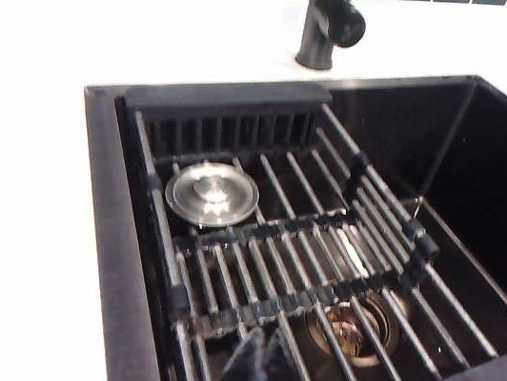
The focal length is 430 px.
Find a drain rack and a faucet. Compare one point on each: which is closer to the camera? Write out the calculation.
Drain rack: pixel (375, 249), depth ≈ 40.4 cm
Faucet: pixel (333, 23), depth ≈ 44.5 cm
Depths: 40.4 < 44.5
Closer: drain rack
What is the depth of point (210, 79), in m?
0.468
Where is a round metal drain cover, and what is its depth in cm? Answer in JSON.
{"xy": [212, 195], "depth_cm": 40.3}
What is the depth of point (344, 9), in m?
0.437
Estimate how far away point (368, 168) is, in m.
0.406
